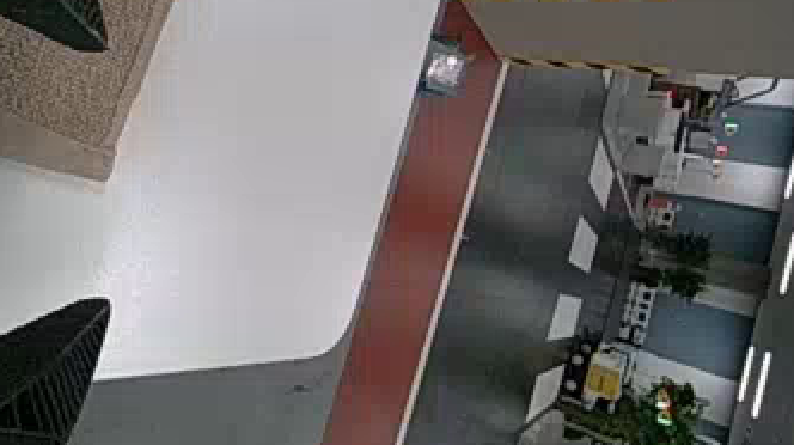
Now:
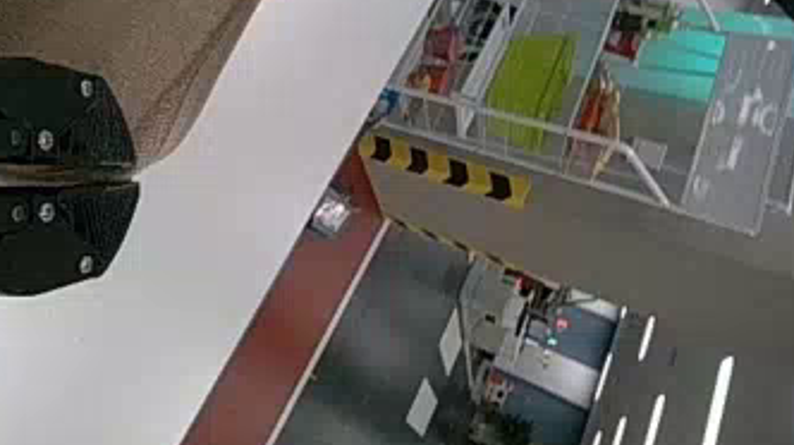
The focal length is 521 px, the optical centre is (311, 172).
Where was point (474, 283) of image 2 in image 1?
[616, 107]
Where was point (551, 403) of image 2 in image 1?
[729, 213]
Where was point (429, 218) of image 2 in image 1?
[553, 46]
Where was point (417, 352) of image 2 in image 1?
[566, 193]
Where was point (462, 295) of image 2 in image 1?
[605, 123]
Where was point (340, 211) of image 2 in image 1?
[453, 64]
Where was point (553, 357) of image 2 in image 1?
[724, 165]
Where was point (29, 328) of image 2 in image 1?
[140, 206]
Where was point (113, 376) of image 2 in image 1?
[257, 248]
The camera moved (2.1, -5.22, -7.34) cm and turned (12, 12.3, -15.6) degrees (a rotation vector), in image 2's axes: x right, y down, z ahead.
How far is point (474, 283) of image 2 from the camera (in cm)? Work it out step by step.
Same point in image 1: (616, 107)
Lens distortion: small
With the camera's turn undone = (616, 107) rotated by (-12, -12.3, 15.6) degrees = (475, 280)
Parallax in y = 280 − 283 = -3 px, too small to triangulate
Depth by eye ≈ 691.8 cm
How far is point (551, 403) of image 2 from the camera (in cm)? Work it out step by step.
Same point in image 1: (729, 213)
Lens distortion: small
With the camera's turn undone = (729, 213) rotated by (-12, -12.3, 15.6) degrees = (551, 403)
Parallax in x = 551 − 551 = 0 px, too small to triangulate
Depth by eye ≈ 1189.3 cm
